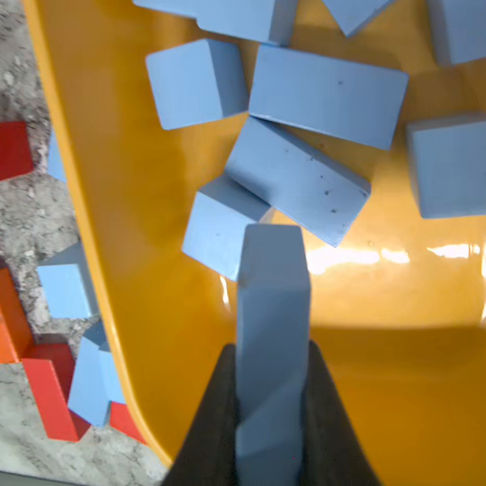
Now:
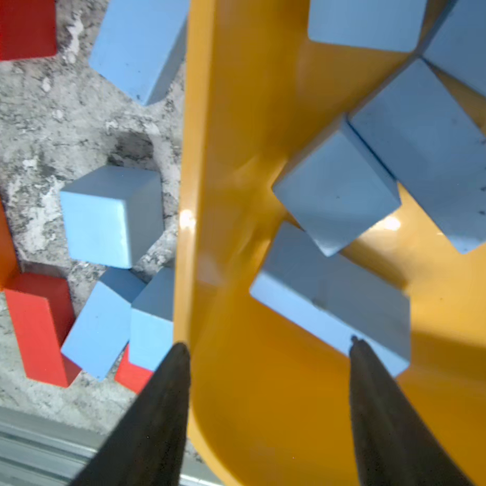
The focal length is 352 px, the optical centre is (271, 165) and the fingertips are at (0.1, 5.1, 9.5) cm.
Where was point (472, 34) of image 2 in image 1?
[269, 91]
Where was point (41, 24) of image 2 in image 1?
[20, 152]
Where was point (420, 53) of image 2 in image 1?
[248, 113]
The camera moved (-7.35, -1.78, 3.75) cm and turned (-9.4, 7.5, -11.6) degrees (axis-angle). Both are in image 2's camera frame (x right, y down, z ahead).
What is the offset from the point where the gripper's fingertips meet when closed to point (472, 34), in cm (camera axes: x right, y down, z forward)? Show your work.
Match in image 1: (269, 91)
Lens distortion: small
With the camera's turn undone = (269, 91) rotated by (9.4, -7.5, 11.6) degrees = (244, 24)
Shift in x = 244 − 472 = -228 px
Pixels from centre = 244 − 271 = -27 px
Depth = (focal length × move right − pixels from centre × move ahead) / shift = (352 × (-7.35) − (-27) × 3.75) / (-228) = (-2587.2 − (-101.25)) / (-228) = -2485.95 / (-228) = 10.9 cm
Right of the camera ≈ 6.2 cm
Down from the camera ≈ -3.8 cm
From the fingertips = (right, down, depth) − fingertips = (6.2, -3.8, 10.9) − (0.1, 5.1, 9.5) = (6.1, -8.9, 1.4) cm
Between the fingers? no
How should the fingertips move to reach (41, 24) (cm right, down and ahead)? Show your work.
Match in image 1: (20, 152)
Lens distortion: small
With the camera's turn undone = (20, 152) rotated by (9.4, -7.5, 11.6) degrees = (-52, 25)
Shift in x = -52 − 41 = -93 px
Pixels from centre = -52 − 271 = -323 px
Depth = (focal length × move right − pixels from centre × move ahead) / shift = (352 × (-7.35) − (-323) × 3.75) / (-93) = (-2587.2 − (-1211.25)) / (-93) = -1375.95 / (-93) = 14.8 cm
Right of the camera ≈ -9.7 cm
Down from the camera ≈ -5.6 cm
From the fingertips = (right, down, depth) − fingertips = (-9.7, -5.6, 14.8) − (0.1, 5.1, 9.5) = (-9.8, -10.7, 5.3) cm
Between the fingers? no
